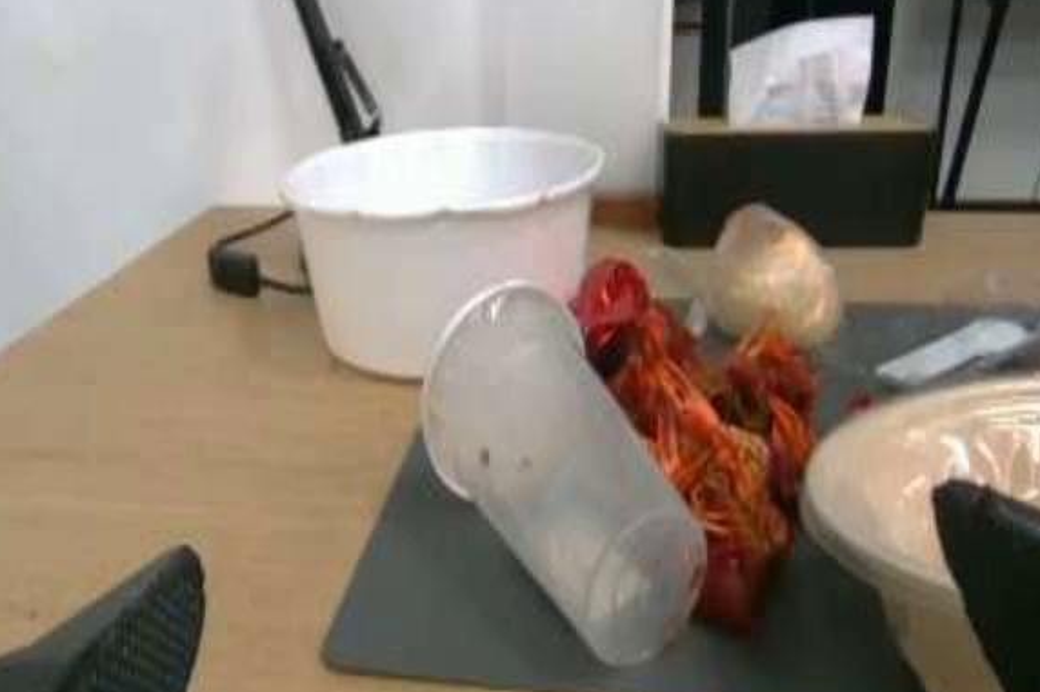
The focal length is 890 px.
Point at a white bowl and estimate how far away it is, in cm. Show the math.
Pixel: (444, 240)
Endpoints: (311, 282), (591, 202)
Size in the image = sqrt((591 - 311)^2 + (282 - 202)^2) = 291 px
Actual size: about 18.4 cm
Depth = focal length * actual size / size in the image = 890 * 18.4 / 291 = 56.3 cm
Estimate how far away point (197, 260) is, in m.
0.814
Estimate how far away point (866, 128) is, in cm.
75.7
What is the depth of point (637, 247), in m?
0.798
